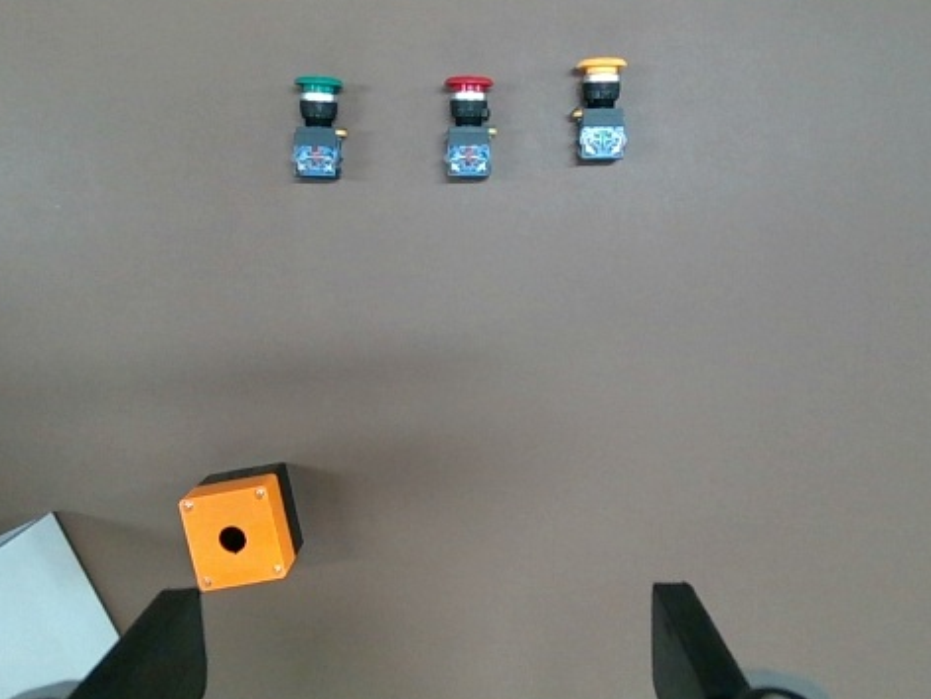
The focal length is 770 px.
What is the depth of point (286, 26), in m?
0.614
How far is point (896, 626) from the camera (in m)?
0.677
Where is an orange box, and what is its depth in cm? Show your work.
Pixel: (243, 534)
Edge pixels: (229, 473), (253, 583)
Size in the image = √((253 − 229)² + (583 − 473)²) = 113 px
Real size ≈ 9.0 cm
Distance from the camera = focal length × real size / size in the image = 770 × 9.0 / 113 = 61.3 cm
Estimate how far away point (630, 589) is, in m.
0.674
